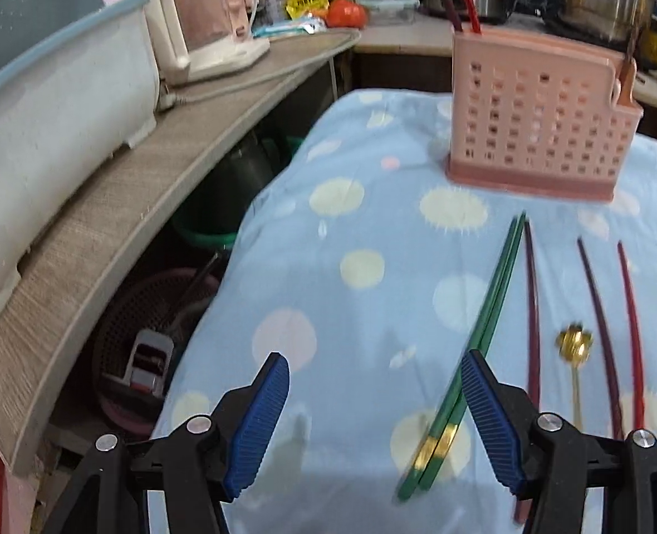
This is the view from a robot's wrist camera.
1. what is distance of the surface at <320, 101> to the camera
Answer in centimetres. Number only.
67.3
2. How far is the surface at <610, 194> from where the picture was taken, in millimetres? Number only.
255
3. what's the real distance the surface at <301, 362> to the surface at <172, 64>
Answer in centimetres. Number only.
46.3
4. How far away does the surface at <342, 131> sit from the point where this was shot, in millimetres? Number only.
390
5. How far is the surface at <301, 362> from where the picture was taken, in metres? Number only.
0.216
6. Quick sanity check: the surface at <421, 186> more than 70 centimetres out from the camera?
Nope.
